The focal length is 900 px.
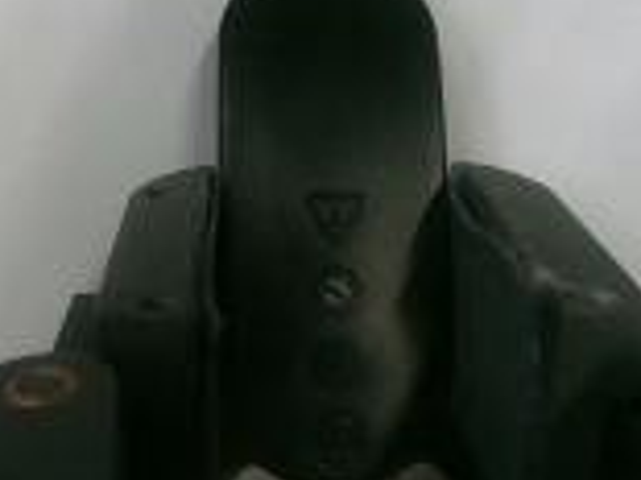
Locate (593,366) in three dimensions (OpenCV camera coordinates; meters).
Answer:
(0.022, 0.010, 0.073)

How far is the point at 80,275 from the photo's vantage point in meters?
0.112

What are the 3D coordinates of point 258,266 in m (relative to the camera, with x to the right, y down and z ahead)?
(-0.006, 0.003, 0.091)

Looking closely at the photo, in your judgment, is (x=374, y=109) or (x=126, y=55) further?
(x=126, y=55)

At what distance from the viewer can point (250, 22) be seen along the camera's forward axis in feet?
0.321

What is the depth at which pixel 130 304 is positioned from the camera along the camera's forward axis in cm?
7.3

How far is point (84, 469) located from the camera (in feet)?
0.197

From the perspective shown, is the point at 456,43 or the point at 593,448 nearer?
the point at 593,448

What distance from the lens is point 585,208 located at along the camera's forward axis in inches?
4.48

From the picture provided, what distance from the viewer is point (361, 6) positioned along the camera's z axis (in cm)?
9.8

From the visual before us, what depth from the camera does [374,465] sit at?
8.8cm

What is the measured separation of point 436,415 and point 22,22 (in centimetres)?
7.5

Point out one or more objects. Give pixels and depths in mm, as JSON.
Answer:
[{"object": "black bottle opener", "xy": [328, 80], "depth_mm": 96}]

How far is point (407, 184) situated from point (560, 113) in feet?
0.107

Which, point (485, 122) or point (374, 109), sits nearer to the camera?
point (374, 109)

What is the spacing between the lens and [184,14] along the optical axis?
0.390 ft

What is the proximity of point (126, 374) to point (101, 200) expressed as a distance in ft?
0.154

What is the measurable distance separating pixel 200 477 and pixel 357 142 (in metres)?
0.039
